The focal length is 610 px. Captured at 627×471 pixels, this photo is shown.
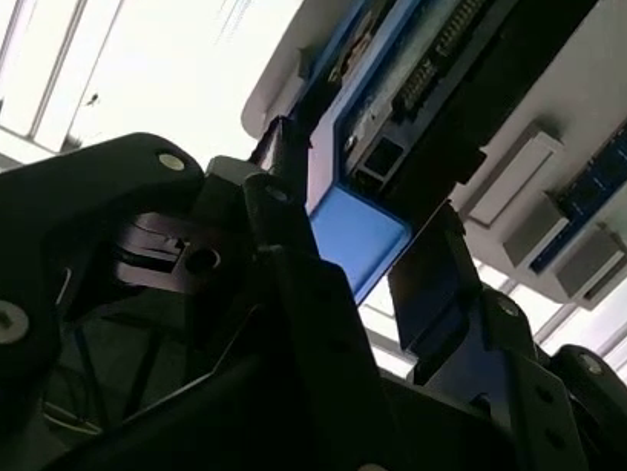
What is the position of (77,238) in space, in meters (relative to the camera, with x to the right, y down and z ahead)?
(-0.033, 0.000, 0.085)

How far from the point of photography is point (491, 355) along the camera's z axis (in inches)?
4.04

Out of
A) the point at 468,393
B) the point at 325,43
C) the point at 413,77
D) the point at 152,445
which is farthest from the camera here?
the point at 325,43

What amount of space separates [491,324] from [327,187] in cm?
4.7

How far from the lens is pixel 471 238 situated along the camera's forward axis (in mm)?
308

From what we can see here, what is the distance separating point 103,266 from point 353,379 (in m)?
0.047

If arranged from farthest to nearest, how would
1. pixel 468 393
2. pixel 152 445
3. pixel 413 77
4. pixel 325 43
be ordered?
pixel 325 43
pixel 413 77
pixel 468 393
pixel 152 445

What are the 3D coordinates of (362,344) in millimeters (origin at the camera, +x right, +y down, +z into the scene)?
(7, 15, 84)

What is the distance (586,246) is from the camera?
1.019 feet

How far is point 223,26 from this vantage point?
271mm

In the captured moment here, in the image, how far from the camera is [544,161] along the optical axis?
283mm

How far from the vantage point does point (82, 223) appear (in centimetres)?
8.5

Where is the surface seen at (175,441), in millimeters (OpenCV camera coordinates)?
(-15, 23, 68)

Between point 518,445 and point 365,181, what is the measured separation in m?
0.070

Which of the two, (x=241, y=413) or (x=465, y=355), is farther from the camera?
(x=465, y=355)

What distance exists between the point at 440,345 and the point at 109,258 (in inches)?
2.56

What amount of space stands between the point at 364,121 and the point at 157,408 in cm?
8.9

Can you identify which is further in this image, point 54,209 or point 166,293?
point 166,293

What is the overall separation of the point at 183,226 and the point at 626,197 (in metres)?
0.267

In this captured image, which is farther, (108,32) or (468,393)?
(108,32)

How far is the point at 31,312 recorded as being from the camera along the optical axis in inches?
2.66

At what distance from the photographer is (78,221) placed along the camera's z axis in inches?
3.33

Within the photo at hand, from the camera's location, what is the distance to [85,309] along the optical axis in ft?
0.322
